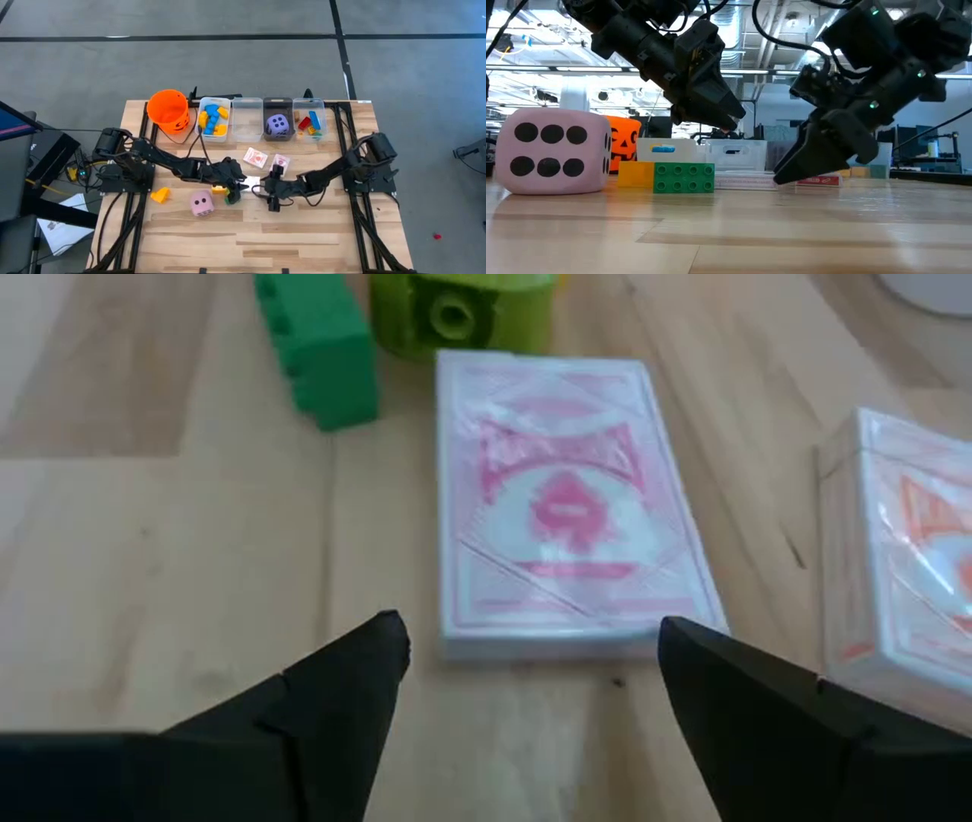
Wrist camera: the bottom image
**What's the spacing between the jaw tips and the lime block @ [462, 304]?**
Roughly 108mm.

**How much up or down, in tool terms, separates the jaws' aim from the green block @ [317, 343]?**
61mm up.

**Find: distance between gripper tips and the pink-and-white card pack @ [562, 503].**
Roughly 35mm.

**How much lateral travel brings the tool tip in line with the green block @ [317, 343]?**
54mm left.

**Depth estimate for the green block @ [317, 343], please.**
Roughly 127mm.

